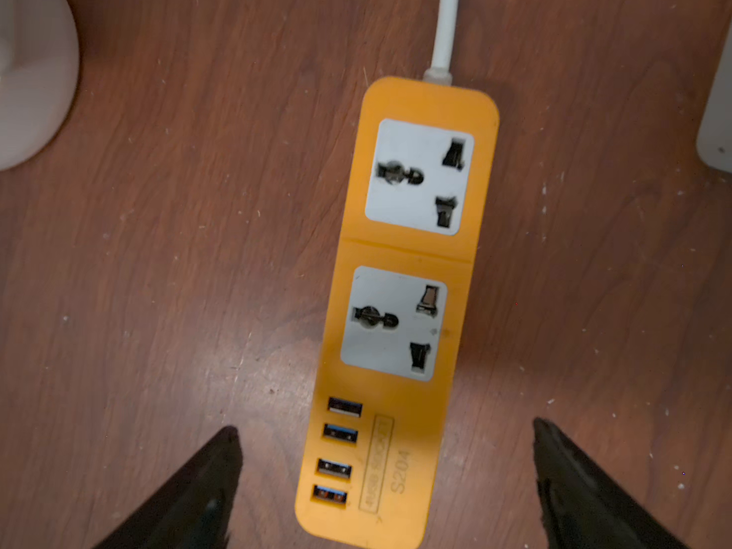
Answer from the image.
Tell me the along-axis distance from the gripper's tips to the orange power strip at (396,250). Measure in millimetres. 43 millimetres
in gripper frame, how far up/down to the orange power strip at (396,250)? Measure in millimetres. up: 37 millimetres
